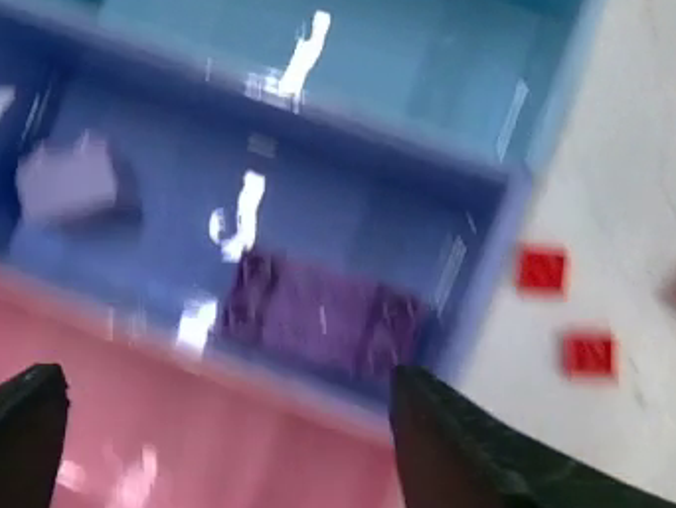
The camera is separated from pixel x=584, y=307 by 282mm.
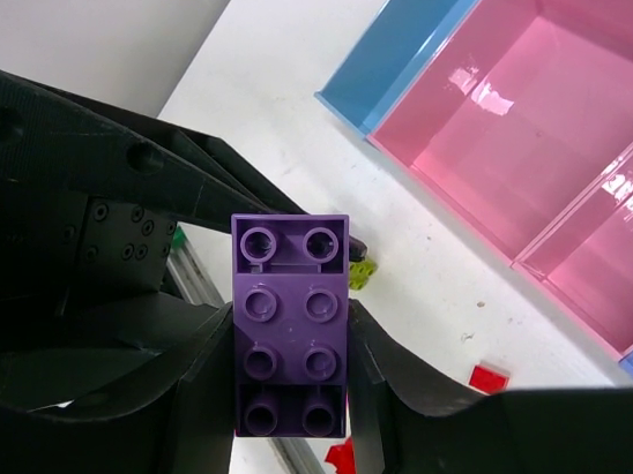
The camera is separated from pixel x=91, y=168 by 114mm.
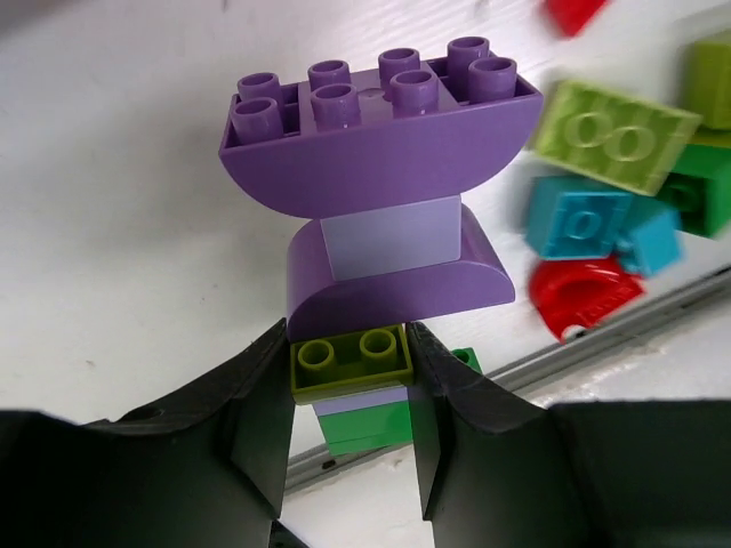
The camera is separated from pixel x=407, y=506 by 318mm.
